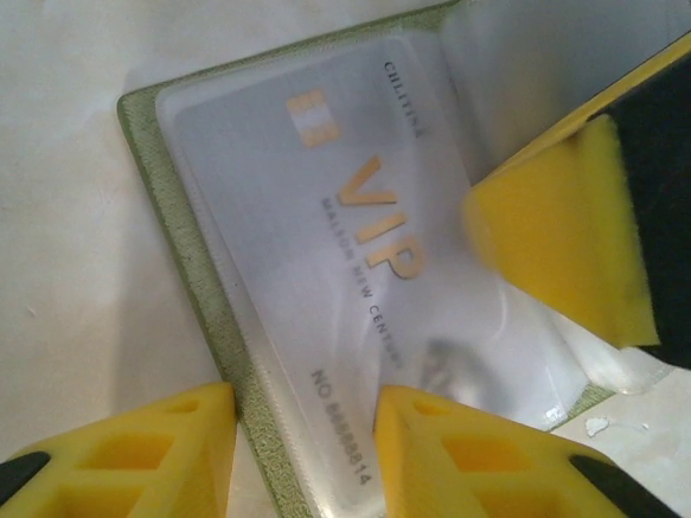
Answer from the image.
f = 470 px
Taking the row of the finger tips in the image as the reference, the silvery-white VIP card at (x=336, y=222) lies above it.
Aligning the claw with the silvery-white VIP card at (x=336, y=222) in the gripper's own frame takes 6 millimetres right and 32 millimetres up.
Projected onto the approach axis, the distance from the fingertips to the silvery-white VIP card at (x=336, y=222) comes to 19 millimetres.
